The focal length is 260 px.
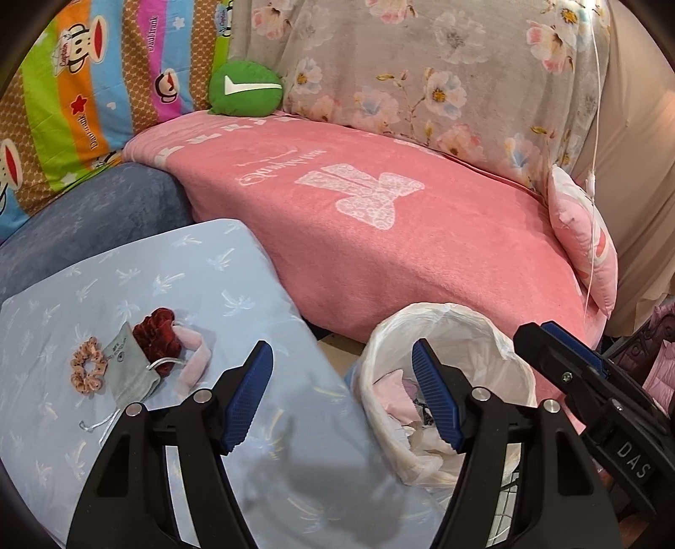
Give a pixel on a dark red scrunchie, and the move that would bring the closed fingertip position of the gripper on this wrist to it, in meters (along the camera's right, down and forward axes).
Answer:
(158, 333), offset (-0.190, 0.025, 0.084)

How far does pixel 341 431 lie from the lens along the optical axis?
222mm

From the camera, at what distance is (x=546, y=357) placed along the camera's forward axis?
9.0 centimetres

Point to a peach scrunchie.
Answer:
[87, 369]

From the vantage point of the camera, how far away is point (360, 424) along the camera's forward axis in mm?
230

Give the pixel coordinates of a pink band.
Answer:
[194,359]

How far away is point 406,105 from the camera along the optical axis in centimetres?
78.5

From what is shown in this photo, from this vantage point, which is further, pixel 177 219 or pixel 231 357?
pixel 177 219

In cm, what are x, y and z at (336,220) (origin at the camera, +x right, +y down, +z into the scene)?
(-1.1, -9.0, 41.6)

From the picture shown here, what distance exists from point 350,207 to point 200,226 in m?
0.276

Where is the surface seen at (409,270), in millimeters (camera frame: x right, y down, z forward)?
(99, -9, 383)

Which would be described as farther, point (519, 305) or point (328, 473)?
point (519, 305)

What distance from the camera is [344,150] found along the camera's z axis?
0.688 meters

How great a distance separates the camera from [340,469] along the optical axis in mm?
193

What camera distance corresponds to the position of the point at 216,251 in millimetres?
379

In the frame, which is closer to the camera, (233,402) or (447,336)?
(233,402)

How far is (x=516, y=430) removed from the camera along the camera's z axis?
61mm

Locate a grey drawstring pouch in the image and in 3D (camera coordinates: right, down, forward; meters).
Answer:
(129, 371), at (-0.231, 0.103, 0.195)

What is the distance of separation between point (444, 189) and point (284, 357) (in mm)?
553

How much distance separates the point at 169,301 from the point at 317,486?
0.287 meters

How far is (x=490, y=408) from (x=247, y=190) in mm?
505
